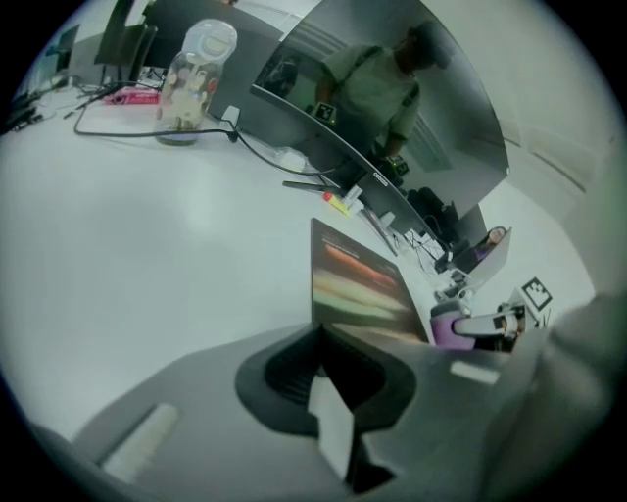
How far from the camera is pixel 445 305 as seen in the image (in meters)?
0.189

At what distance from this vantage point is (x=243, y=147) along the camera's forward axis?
0.842 feet

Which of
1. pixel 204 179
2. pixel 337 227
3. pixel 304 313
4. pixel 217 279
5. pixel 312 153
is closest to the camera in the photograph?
pixel 217 279

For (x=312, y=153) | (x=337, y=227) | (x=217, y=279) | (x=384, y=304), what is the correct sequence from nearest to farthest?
(x=217, y=279), (x=384, y=304), (x=337, y=227), (x=312, y=153)

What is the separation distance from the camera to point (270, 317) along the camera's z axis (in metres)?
0.102

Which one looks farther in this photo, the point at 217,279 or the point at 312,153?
the point at 312,153

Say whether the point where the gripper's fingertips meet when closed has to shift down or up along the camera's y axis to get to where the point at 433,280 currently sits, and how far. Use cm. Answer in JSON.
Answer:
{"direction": "down", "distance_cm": 6.5}

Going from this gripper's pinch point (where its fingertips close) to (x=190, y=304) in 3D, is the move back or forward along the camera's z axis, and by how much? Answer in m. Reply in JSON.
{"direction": "back", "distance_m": 0.035}

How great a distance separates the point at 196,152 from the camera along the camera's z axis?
16.2 centimetres

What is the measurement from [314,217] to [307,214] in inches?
0.61

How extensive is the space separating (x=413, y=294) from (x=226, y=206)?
0.375 meters

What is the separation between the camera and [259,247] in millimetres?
135

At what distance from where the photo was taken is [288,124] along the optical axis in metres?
0.272

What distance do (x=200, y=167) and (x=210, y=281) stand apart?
16.5 centimetres

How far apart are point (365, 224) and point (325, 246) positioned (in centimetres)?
23.3

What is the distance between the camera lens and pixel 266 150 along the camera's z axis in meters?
0.310

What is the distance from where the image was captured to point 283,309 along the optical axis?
0.112 m

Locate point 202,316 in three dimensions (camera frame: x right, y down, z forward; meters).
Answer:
(-0.072, 0.042, 0.076)

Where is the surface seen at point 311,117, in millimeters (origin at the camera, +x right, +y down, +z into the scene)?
(-10, -239, 212)

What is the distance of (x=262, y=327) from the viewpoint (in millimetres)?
94

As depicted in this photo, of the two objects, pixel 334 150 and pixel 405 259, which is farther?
pixel 405 259

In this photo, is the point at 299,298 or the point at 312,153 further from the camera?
the point at 312,153

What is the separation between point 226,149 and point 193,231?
0.212 metres

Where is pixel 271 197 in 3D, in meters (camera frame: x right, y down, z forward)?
(-0.064, -0.076, 0.201)

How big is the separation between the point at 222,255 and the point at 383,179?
0.332 m

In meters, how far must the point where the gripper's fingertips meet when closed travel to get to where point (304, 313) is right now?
0.021

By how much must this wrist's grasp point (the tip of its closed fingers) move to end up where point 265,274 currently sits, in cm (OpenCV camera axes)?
(-5.1, -3.3, 1.2)
